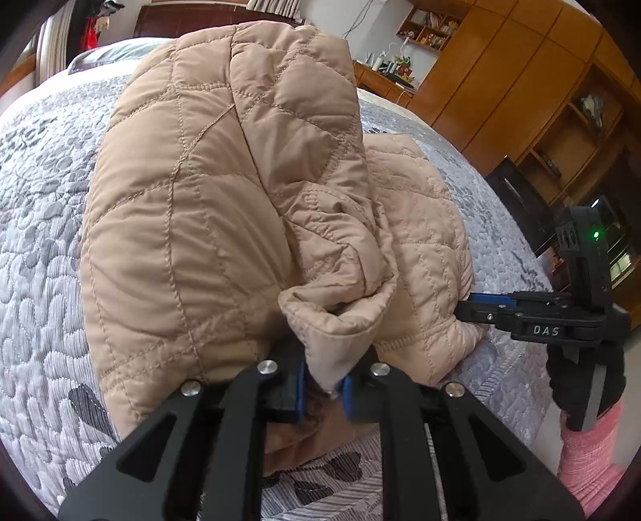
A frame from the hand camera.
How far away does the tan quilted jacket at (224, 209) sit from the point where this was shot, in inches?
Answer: It's 3.5 in away.
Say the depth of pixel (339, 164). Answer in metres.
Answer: Close to 0.125 m.
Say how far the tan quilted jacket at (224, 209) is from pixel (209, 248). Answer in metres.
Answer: Roughly 0.017 m.
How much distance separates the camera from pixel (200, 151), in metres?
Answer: Somewhere near 0.086 m.
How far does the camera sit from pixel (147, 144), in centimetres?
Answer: Close to 7.6 cm.
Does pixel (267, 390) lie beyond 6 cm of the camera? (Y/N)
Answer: Y
